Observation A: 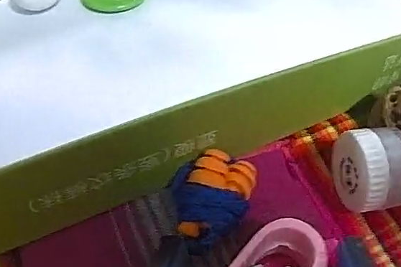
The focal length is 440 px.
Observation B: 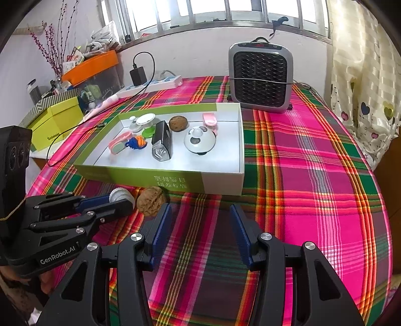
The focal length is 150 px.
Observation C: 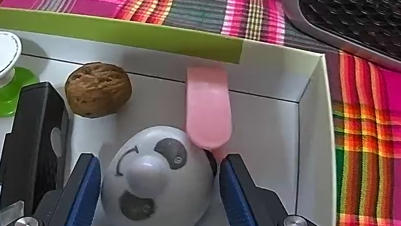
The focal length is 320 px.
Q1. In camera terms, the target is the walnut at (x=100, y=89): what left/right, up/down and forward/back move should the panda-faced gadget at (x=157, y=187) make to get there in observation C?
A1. left: 2.5 cm / up: 3.1 cm / forward: 3.3 cm

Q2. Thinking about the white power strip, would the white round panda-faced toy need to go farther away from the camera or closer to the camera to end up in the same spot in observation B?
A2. farther

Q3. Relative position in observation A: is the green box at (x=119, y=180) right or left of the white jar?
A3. left

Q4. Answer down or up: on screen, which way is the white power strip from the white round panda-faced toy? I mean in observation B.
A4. up

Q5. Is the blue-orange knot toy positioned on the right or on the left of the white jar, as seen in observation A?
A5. left

